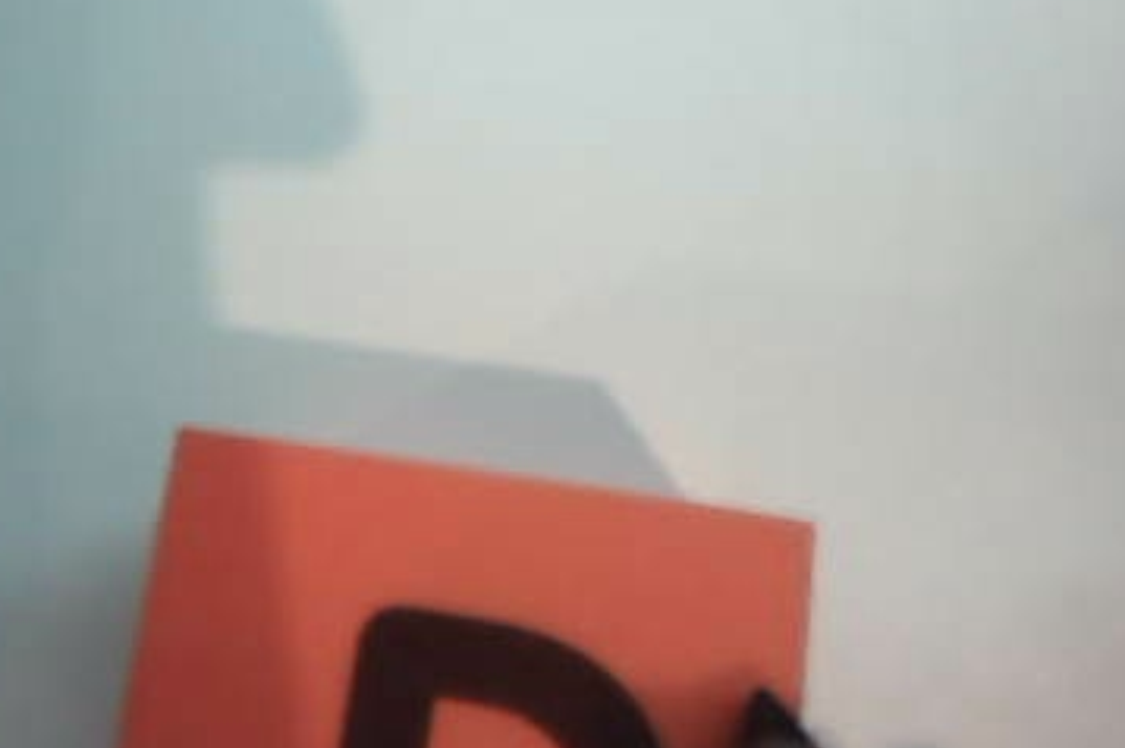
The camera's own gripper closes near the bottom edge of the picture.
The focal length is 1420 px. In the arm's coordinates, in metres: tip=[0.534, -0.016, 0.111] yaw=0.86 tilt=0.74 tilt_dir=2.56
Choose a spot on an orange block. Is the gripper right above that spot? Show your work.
Orange block: pixel (579, 639)
Where the gripper would land: (324, 722)
Offset right in the picture ≈ 0.019 m
Offset up in the picture ≈ 0.006 m
Picture right, in the arm's axes = (cos(yaw), sin(yaw)) = (cos(0.86), sin(0.86)) = (0.652, 0.758)
Picture up, in the arm's axes = (-sin(yaw), cos(yaw)) = (-0.758, 0.652)
Move = offset right × picture right + offset up × picture up = 0.019 × (0.652, 0.758) + 0.006 × (-0.758, 0.652) = (0.008, 0.018) m
Goal = tip + move = (0.534, -0.016) + (0.008, 0.018) = (0.542, 0.002) m
Distance to move = √(0.008² + 0.018²) = 0.01970 m
Lined up (within 0.02 m)? 0.01970 < 0.02, so yes
